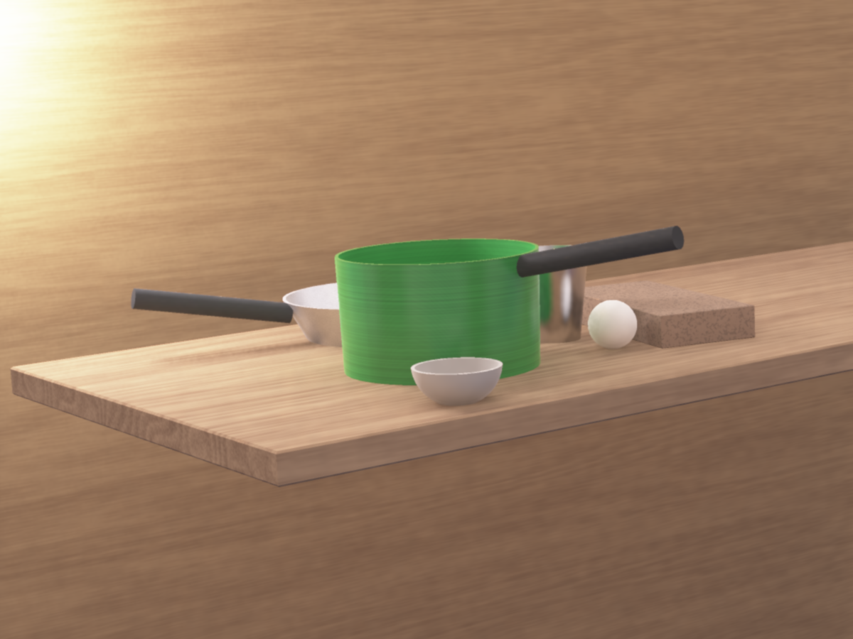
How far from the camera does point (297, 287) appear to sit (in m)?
2.405

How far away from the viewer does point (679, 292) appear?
80.51 inches

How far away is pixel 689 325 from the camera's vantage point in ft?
6.255

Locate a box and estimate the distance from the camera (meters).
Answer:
[675,314], 1.899 meters

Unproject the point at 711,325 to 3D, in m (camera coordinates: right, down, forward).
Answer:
(0.290, 0.006, 1.915)

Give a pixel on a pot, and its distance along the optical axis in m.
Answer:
[458, 299], 1.753 m

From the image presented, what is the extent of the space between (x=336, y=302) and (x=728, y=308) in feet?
1.560

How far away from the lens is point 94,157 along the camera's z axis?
2229mm

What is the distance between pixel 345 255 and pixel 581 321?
0.270 m

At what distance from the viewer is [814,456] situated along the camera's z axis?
2.971m

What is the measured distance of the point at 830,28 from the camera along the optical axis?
289.5 cm

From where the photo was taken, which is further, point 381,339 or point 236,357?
point 236,357

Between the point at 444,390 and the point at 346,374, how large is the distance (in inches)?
8.33

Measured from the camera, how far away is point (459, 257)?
1.938 metres

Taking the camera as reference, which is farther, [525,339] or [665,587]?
[665,587]

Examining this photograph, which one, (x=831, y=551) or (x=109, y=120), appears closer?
(x=109, y=120)

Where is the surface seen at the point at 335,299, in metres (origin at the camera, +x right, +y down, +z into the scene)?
(-0.104, -0.022, 2.159)

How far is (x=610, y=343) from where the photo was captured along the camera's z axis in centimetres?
189.3

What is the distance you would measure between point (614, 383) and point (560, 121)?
0.944 m
